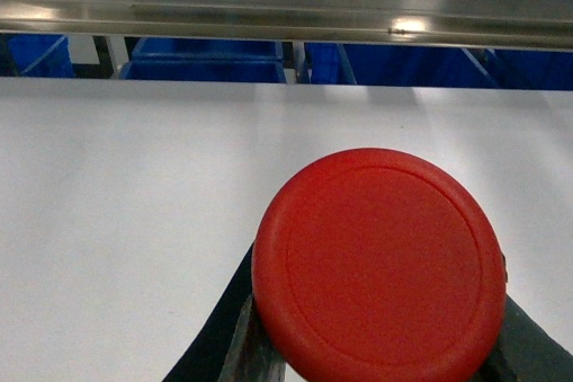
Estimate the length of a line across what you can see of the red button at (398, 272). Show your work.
True size ~ 3.7 cm
Edge pixels: (252, 272), (506, 272)
Apparent size = 506 - 252 = 254 px
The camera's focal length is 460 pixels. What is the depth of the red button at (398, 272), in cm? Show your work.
Distance from the camera = focal length * true size / apparent size = 460 * 3.7 / 254 = 6.7 cm
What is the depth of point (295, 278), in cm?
6.5
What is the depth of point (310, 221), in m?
0.07
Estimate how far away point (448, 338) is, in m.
0.06
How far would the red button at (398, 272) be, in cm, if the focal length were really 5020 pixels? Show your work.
Distance from the camera = focal length * true size / apparent size = 5020 * 3.7 / 254 = 73.1 cm
